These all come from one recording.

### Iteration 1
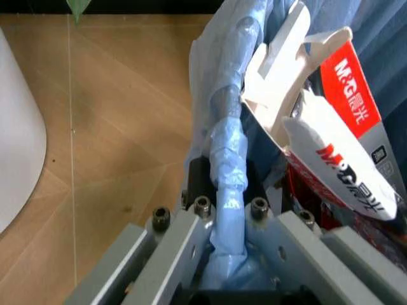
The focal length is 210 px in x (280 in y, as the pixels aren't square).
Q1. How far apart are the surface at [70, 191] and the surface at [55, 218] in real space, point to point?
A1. roughly 4.4cm

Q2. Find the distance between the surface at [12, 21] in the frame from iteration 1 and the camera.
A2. roughly 54.9cm


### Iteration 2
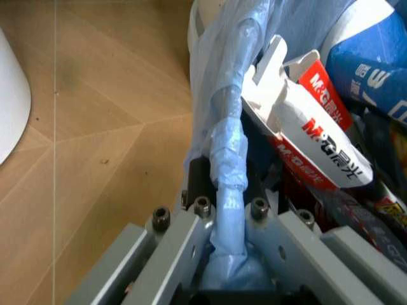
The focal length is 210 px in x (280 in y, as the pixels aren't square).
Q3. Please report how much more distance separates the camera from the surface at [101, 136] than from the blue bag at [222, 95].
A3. roughly 38.3cm

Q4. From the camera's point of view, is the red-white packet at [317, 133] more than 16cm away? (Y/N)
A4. N

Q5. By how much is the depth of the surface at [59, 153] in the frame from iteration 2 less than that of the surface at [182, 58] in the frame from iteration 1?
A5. 20.4cm

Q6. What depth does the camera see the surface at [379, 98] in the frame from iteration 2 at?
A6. roughly 9.7cm


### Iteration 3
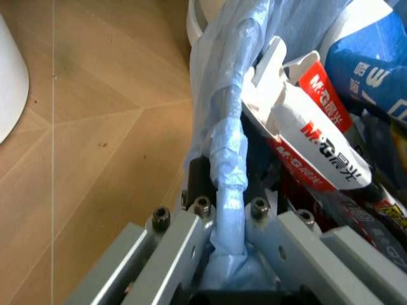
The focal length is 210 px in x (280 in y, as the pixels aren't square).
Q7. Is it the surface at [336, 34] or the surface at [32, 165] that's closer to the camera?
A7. the surface at [336, 34]

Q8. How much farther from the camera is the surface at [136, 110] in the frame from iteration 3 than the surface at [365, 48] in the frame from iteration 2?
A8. 38.7cm

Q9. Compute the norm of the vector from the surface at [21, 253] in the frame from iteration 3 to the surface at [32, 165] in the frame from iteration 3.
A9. roughly 12.9cm

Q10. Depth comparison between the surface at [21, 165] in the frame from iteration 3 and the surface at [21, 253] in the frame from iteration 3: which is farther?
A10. the surface at [21, 165] in the frame from iteration 3

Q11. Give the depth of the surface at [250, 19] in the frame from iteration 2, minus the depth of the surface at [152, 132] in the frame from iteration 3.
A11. -39.8cm

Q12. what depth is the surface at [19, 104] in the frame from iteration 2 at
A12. roughly 43.3cm

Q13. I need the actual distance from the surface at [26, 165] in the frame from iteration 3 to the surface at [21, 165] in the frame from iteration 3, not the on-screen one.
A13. roughly 0.9cm

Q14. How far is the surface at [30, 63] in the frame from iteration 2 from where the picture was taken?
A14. roughly 52.4cm

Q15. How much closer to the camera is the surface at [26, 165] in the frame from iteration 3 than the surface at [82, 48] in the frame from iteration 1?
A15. 16.2cm

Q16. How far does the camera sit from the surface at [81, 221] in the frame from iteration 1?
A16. roughly 39.3cm

